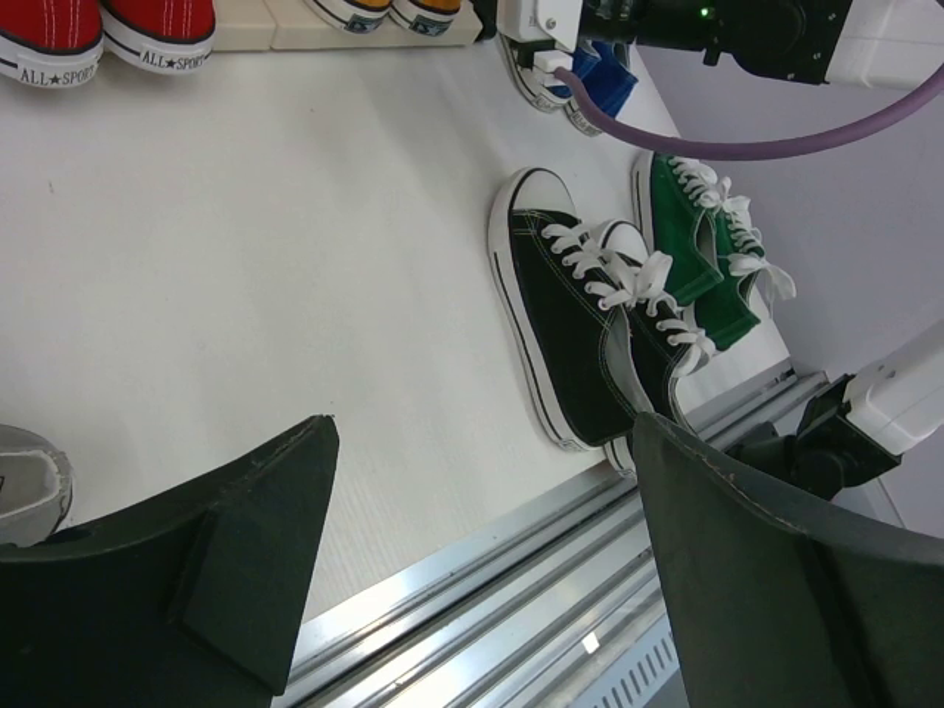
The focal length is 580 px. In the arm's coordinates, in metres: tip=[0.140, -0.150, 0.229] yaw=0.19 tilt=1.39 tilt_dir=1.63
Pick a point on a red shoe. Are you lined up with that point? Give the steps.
Red shoe: pixel (50, 37)
Spot straight below the gripper: (257, 542)
Gap right in the image ≈ -0.156 m
Gap up in the image ≈ 0.213 m
Image right, in the arm's axes = (cos(yaw), sin(yaw)) = (cos(0.19), sin(0.19)) = (0.982, 0.189)
Image up, in the arm's axes = (-sin(yaw), cos(yaw)) = (-0.189, 0.982)
Move = gap right × image right + gap up × image up = -0.156 × (0.982, 0.189) + 0.213 × (-0.189, 0.982) = (-0.193, 0.180) m
Goal = tip + move = (0.140, -0.150) + (-0.193, 0.180) = (-0.053, 0.030) m
Distance to move = √((-0.193)² + 0.180²) = 0.264 m
Lined up (within 0.02 m)? 0.264 ≥ 0.02, so no
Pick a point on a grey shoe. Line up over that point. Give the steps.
Grey shoe: pixel (34, 468)
Spot straight below the gripper: (257, 542)
Gap right in the image ≈ -0.101 m
Gap up in the image ≈ 0.008 m
Image right, in the arm's axes = (cos(yaw), sin(yaw)) = (cos(0.19), sin(0.19)) = (0.982, 0.189)
Image up, in the arm's axes = (-sin(yaw), cos(yaw)) = (-0.189, 0.982)
Move = gap right × image right + gap up × image up = -0.101 × (0.982, 0.189) + 0.008 × (-0.189, 0.982) = (-0.101, -0.011) m
Goal = tip + move = (0.140, -0.150) + (-0.101, -0.011) = (0.039, -0.161) m
Distance to move = √((-0.101)² + (-0.011)²) = 0.102 m
Lined up before the move (within 0.02 m)? 0.102 ≥ 0.02, so no
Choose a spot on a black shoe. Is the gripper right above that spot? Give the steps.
Black shoe: pixel (562, 298)
Spot straight below the gripper: (257, 542)
Gap right in the image ≈ 0.189 m
Gap up in the image ≈ 0.197 m
Image right, in the arm's axes = (cos(yaw), sin(yaw)) = (cos(0.19), sin(0.19)) = (0.982, 0.189)
Image up, in the arm's axes = (-sin(yaw), cos(yaw)) = (-0.189, 0.982)
Move = gap right × image right + gap up × image up = 0.189 × (0.982, 0.189) + 0.197 × (-0.189, 0.982) = (0.148, 0.229) m
Goal = tip + move = (0.140, -0.150) + (0.148, 0.229) = (0.288, 0.079) m
Distance to move = √(0.148² + 0.229²) = 0.273 m
Lined up (within 0.02 m)? 0.273 ≥ 0.02, so no
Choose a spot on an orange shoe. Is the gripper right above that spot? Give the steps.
Orange shoe: pixel (421, 22)
Spot straight below the gripper: (257, 542)
Gap right in the image ≈ 0.044 m
Gap up in the image ≈ 0.416 m
Image right, in the arm's axes = (cos(yaw), sin(yaw)) = (cos(0.19), sin(0.19)) = (0.982, 0.189)
Image up, in the arm's axes = (-sin(yaw), cos(yaw)) = (-0.189, 0.982)
Move = gap right × image right + gap up × image up = 0.044 × (0.982, 0.189) + 0.416 × (-0.189, 0.982) = (-0.035, 0.417) m
Goal = tip + move = (0.140, -0.150) + (-0.035, 0.417) = (0.105, 0.267) m
Distance to move = √((-0.035)² + 0.417²) = 0.418 m
Lined up (within 0.02 m)? 0.418 ≥ 0.02, so no
